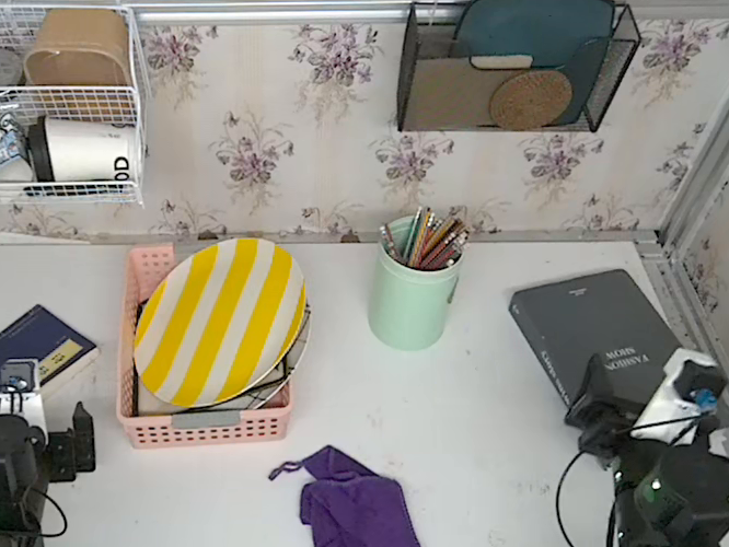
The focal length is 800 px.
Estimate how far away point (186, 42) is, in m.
1.041
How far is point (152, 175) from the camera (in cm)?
119.6
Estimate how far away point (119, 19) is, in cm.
94.5
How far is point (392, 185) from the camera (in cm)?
121.4
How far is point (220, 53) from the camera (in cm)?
105.0
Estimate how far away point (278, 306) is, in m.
1.008
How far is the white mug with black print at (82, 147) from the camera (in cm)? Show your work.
Opposite edges: (27, 147), (138, 147)
Actual size ≈ 12.7 cm
Size in pixels = 138 − 27 = 111 px
Depth = focal length × actual size ÷ size in pixels = 800 × 12.7 ÷ 111 = 91.5 cm
